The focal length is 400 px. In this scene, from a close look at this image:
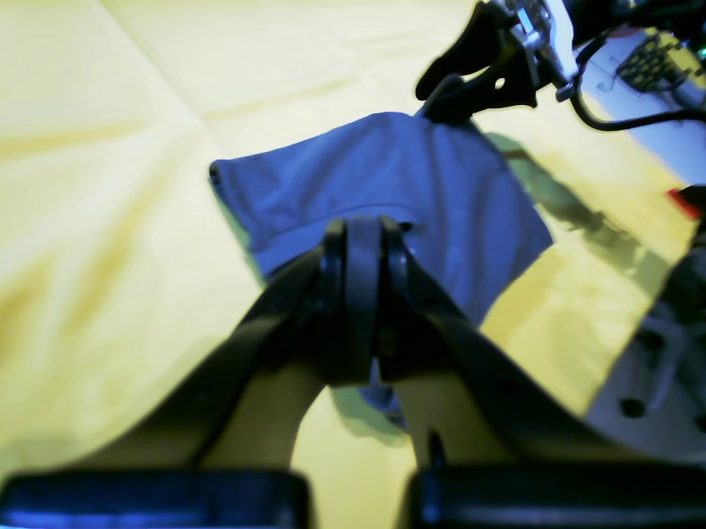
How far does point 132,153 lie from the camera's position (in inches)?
10.92

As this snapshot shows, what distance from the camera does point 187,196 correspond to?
10.86 inches

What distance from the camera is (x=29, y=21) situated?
29.8 centimetres

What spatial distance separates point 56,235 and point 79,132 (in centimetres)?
8.3

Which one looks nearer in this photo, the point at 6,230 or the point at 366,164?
the point at 6,230

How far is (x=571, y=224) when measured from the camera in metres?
0.445

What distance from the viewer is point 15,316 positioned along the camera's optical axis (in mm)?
207

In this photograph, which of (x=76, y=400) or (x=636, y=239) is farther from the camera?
(x=636, y=239)

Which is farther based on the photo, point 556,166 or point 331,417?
point 556,166

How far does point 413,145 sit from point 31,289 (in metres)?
0.287

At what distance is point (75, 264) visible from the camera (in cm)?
22.9

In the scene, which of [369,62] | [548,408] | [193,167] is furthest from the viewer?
[369,62]

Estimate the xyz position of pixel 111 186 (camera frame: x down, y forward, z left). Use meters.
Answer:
(-0.051, 0.260, 0.157)

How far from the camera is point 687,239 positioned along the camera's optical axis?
20.56 inches

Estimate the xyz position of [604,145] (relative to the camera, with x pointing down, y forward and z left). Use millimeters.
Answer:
(-167, 559, -355)

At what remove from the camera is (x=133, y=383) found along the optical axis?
21.0 centimetres

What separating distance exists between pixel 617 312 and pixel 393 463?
301 mm

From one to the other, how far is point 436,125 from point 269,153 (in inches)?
6.22

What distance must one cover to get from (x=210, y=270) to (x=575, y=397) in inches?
11.81

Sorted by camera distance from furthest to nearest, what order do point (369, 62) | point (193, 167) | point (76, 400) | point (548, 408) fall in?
point (369, 62), point (193, 167), point (76, 400), point (548, 408)

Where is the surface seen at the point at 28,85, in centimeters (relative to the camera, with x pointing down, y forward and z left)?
(-12.3, 27.4, 22.3)

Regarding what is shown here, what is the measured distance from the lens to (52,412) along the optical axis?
0.632ft

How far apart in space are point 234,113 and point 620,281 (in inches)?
16.57
